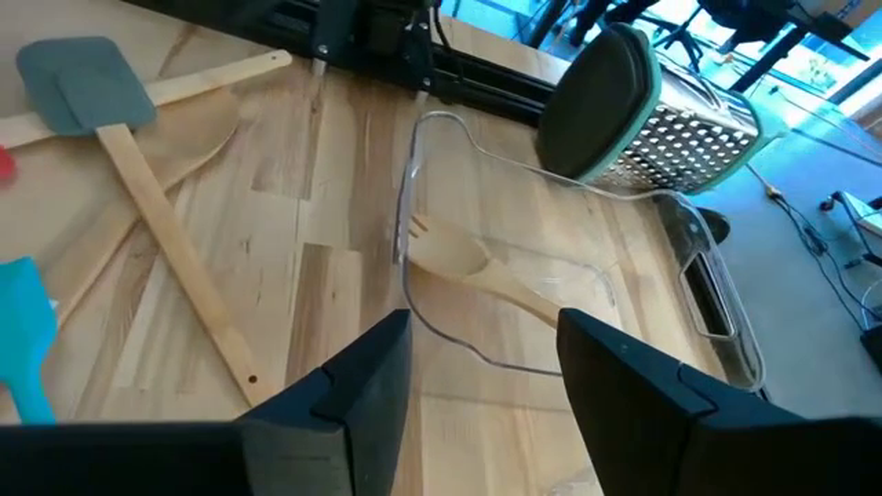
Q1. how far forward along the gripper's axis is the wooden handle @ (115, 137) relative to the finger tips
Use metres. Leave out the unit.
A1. 0.205

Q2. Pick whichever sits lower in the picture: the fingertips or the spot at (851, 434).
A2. the spot at (851, 434)

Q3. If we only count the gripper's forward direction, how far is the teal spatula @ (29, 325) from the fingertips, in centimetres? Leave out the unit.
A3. 9.8

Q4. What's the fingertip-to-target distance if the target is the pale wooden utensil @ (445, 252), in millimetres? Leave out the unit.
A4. 250

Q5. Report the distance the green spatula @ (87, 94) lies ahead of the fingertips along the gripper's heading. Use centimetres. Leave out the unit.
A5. 21.9

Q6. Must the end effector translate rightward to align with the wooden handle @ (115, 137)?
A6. no

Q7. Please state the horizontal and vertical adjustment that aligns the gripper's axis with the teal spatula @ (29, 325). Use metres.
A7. left: 0.223, down: 0.060

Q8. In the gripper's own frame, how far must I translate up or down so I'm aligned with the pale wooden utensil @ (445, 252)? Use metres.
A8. down: 0.074

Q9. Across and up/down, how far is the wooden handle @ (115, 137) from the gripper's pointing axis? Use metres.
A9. left: 0.234, up: 0.022

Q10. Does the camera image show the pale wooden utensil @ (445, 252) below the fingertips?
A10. no

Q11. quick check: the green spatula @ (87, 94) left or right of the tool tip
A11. left

